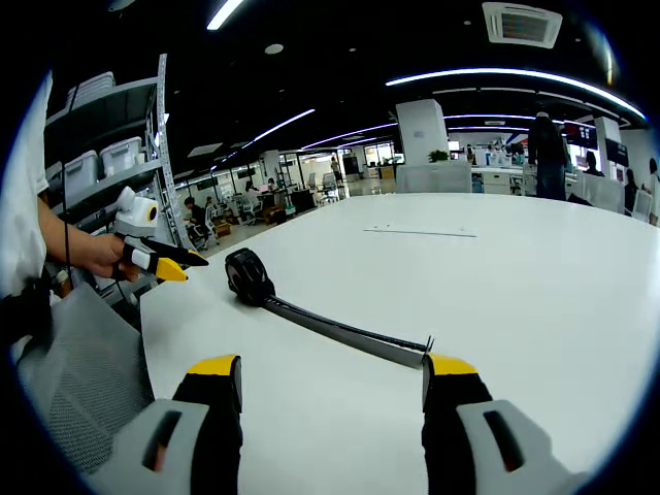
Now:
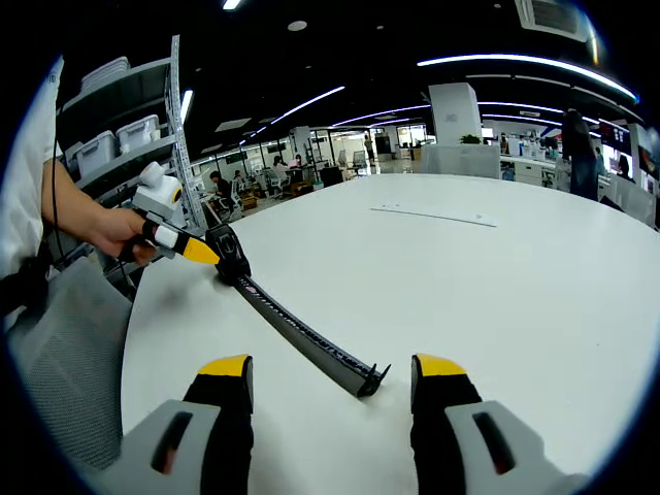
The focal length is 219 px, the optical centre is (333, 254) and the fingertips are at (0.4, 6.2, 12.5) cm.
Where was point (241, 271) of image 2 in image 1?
[267, 293]
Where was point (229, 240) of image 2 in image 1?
[257, 264]
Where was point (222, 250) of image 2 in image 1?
[250, 272]
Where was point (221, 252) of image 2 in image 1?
[248, 274]
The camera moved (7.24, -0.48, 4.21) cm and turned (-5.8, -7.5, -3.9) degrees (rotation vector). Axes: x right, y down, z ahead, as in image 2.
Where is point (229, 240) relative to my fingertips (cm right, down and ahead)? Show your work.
In image 1: (257, 264)
Lens distortion: too large to triangulate
Depth ≈ 29.3 cm
Right of the camera ≈ -15.2 cm
Down from the camera ≈ -2.0 cm
From the fingertips = (right, down, depth) - fingertips = (-15.2, -2.0, 29.3) - (0.4, 6.2, 12.5) = (-15.6, -8.2, 16.8) cm
Between the fingers? no
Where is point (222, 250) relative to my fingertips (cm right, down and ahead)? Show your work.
In image 1: (250, 272)
Lens distortion: too large to triangulate
Depth ≈ 28.6 cm
Right of the camera ≈ -16.0 cm
Down from the camera ≈ -0.7 cm
From the fingertips = (right, down, depth) - fingertips = (-16.0, -0.7, 28.6) - (0.4, 6.2, 12.5) = (-16.4, -6.9, 16.1) cm
Between the fingers? no
